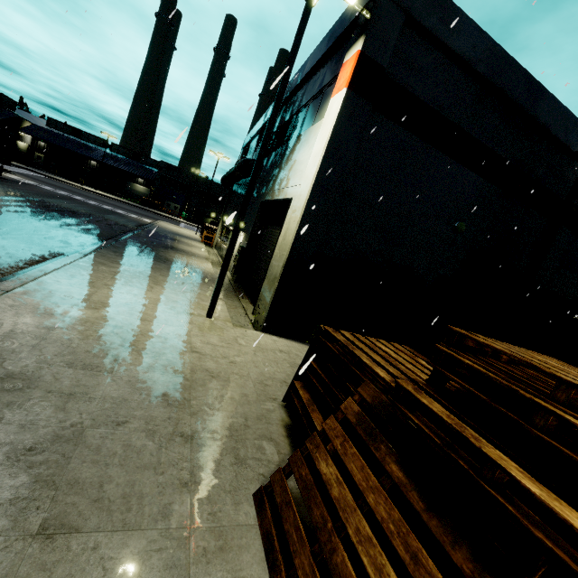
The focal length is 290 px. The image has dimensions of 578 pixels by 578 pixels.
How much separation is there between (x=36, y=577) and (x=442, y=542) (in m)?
3.00

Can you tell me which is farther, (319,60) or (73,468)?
(319,60)

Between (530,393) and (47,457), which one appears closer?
(530,393)

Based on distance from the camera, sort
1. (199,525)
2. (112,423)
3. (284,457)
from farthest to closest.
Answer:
(284,457) > (112,423) > (199,525)

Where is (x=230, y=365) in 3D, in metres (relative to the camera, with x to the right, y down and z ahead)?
(-1.28, 1.68, 6.34)

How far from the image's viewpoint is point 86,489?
9.34ft

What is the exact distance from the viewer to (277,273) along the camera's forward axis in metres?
9.02

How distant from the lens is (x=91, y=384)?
14.1 ft

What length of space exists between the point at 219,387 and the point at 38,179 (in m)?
46.4

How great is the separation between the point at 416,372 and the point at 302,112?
40.9 ft

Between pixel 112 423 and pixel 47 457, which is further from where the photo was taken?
pixel 112 423

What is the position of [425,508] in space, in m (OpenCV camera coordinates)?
(1.08, 1.73, 2.28)

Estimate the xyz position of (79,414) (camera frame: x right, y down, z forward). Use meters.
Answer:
(-2.68, 1.60, 3.69)

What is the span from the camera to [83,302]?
6.78 m

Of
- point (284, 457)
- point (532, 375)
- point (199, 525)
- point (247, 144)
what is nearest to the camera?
point (199, 525)

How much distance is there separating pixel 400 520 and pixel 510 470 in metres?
1.00

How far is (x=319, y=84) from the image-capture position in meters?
11.1

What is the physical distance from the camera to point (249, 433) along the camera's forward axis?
4438 millimetres

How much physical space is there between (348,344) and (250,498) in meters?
2.27

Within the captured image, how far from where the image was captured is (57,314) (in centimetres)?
586

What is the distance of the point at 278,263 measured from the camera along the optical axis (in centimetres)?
920

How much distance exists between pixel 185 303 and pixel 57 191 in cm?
3139

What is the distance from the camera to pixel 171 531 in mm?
2752
